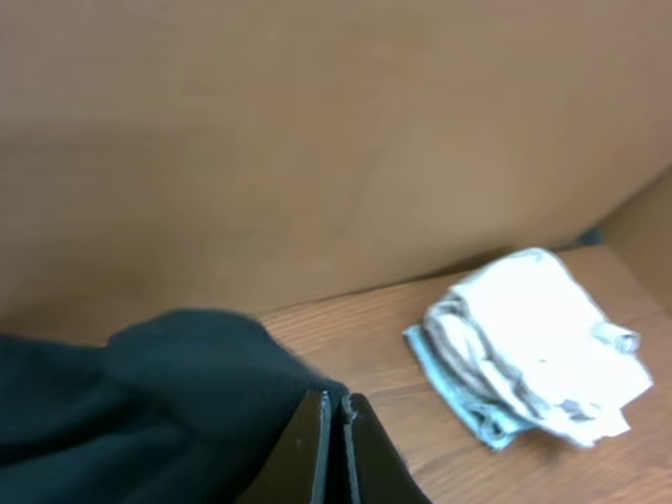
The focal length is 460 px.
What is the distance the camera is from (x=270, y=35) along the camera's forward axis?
28.3 centimetres

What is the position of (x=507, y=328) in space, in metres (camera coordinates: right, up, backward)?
(0.236, -0.105, -0.625)

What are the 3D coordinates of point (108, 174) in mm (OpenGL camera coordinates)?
(-166, 57, -330)

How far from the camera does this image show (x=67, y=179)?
1.050 ft

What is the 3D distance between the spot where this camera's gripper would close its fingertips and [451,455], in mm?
564

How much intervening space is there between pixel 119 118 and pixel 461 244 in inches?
21.38

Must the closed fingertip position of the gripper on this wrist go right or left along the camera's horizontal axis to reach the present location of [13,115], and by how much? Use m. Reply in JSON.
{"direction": "left", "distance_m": 0.189}

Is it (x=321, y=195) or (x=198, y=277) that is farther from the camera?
(x=198, y=277)

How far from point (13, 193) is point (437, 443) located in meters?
0.539

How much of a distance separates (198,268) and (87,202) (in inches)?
6.11

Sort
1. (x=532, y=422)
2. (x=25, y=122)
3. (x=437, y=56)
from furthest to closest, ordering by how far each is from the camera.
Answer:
(x=532, y=422)
(x=437, y=56)
(x=25, y=122)

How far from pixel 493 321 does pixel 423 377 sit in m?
0.127

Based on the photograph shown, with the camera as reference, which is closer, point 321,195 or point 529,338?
point 321,195

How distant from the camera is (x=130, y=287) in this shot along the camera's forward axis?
18.44 inches

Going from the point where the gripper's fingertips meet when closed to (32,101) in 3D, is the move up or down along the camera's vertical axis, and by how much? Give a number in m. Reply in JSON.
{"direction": "up", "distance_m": 0.121}

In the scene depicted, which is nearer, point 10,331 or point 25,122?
point 25,122

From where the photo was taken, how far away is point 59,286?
1.389 feet

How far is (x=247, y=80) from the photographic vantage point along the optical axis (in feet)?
1.001

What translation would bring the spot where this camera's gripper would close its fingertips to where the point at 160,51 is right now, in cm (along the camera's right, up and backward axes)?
(-10.2, 15.1, -16.9)

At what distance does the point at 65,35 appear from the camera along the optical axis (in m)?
0.238

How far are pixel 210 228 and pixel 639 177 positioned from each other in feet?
2.406

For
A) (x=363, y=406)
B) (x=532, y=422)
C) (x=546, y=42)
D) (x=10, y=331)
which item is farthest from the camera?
(x=532, y=422)

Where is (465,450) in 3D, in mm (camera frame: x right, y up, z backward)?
(171, -262, -597)

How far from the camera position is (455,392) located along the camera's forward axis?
0.626 m

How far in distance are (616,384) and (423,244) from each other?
33.1cm

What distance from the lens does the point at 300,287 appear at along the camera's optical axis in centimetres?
62.3

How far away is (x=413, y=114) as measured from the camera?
403mm
